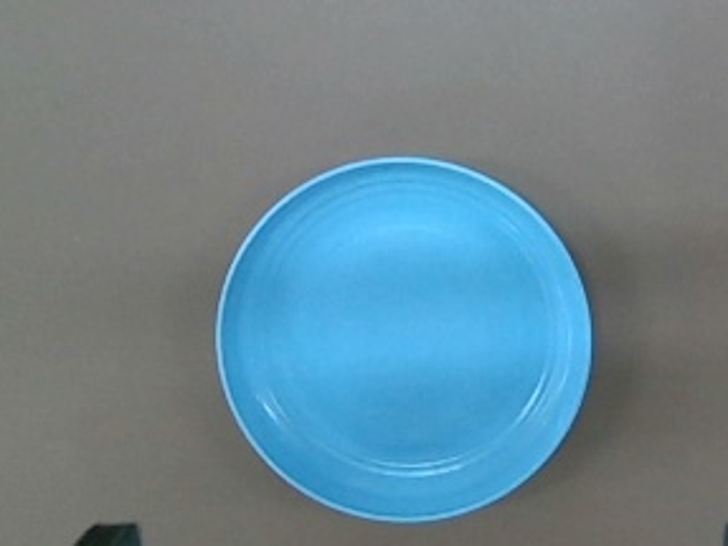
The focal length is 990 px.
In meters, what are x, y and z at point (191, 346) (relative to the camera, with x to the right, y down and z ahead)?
(-0.093, 0.039, 0.568)

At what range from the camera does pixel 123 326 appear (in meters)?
0.571

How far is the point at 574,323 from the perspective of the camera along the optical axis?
514mm

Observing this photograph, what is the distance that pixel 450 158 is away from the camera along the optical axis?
1.724 ft

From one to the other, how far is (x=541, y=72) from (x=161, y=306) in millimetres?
245

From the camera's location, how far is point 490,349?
0.541 meters

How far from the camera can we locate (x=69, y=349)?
22.75 inches

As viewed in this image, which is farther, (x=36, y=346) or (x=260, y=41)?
(x=36, y=346)

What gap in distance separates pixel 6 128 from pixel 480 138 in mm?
257

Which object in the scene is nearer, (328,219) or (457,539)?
(328,219)

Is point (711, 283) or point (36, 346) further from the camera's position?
point (36, 346)

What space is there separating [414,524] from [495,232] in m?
0.175

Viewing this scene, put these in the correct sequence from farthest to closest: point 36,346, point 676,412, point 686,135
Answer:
1. point 36,346
2. point 676,412
3. point 686,135

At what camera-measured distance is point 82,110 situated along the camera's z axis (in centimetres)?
54.7

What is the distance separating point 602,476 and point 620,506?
0.068ft

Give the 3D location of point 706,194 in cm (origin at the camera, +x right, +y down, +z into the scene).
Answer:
(18.4, -4.2, 51.1)

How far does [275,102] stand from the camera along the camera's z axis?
1.745 feet

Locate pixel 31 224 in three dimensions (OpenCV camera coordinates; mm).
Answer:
(-179, -28, 565)

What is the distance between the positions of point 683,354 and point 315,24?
268 millimetres

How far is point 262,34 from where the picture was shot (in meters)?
0.525

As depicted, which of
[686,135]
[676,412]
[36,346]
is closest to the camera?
[686,135]

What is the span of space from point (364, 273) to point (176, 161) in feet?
0.387

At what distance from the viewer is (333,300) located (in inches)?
21.56
